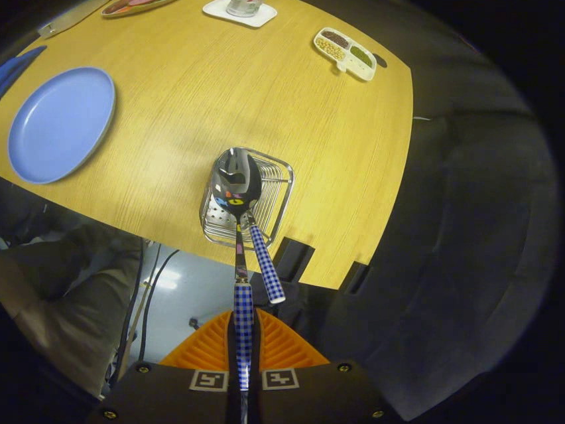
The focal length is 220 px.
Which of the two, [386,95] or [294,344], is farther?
[386,95]

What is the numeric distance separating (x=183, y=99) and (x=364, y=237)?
41.5 centimetres

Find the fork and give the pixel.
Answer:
[266, 265]

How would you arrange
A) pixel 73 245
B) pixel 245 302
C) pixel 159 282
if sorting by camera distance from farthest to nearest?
pixel 159 282
pixel 73 245
pixel 245 302

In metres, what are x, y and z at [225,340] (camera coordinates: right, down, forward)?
(-0.026, 0.074, 0.089)

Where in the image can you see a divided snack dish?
[345, 52]

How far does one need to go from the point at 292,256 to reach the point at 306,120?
0.832 ft

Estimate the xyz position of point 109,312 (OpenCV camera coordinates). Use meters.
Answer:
(-0.417, 0.283, 0.351)

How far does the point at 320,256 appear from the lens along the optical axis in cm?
38.0

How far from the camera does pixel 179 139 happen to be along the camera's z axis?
0.845ft

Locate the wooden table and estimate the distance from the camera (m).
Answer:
[214,92], 0.263 m

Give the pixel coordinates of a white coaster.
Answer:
(258,20)

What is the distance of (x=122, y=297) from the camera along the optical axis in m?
0.47

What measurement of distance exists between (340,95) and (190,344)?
0.45 m

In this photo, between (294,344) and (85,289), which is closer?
(294,344)

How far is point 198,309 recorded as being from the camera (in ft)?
3.06

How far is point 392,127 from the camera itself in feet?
1.34

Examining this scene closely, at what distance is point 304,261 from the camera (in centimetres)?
34.2

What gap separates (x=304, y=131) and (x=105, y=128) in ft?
0.97

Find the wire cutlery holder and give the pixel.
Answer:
(281,185)

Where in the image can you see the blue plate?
(61, 124)

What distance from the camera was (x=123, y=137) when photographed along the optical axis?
224mm

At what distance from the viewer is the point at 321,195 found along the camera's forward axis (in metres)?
0.36
